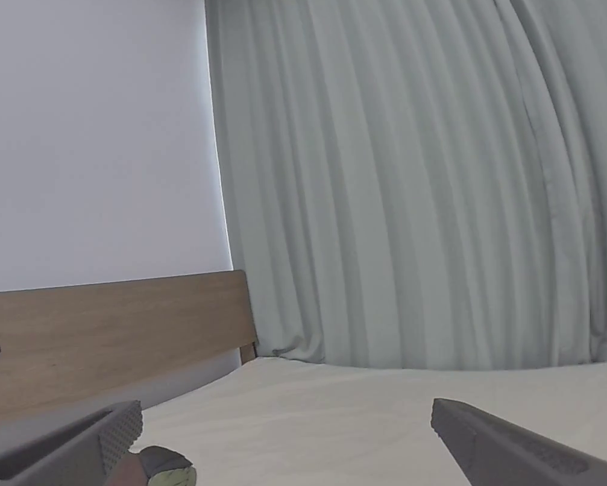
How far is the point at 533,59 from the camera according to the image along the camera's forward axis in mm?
868

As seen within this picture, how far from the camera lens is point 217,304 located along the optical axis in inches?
57.47

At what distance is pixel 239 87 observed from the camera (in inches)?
63.57

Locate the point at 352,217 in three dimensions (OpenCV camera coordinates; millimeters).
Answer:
(207, -107, 1308)

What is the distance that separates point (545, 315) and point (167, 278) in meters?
1.50

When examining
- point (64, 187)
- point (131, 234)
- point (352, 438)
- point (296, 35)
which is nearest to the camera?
point (352, 438)

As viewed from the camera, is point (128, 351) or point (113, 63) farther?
point (113, 63)

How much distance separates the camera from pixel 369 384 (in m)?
1.11

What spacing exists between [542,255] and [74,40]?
6.942 ft

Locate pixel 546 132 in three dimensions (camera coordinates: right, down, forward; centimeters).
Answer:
(83.3, -37.7, 88.5)

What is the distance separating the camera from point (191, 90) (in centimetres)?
162.7

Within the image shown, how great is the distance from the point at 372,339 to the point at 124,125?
146.4 cm

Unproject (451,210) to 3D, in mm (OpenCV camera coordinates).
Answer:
(556, -121, 1114)

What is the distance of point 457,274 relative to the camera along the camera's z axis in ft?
3.67

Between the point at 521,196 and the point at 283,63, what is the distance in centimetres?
124.2

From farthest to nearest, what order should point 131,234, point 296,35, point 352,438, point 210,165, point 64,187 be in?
point 210,165 → point 296,35 → point 131,234 → point 64,187 → point 352,438

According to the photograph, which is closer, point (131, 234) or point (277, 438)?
point (277, 438)

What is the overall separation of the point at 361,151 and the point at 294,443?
111.2 centimetres

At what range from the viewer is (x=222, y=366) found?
1.42m

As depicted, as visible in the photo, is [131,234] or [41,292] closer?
[41,292]

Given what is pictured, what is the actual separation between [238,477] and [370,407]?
1.547ft

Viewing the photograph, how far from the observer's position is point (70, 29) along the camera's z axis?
3.378ft

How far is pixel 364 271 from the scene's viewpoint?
4.254 ft
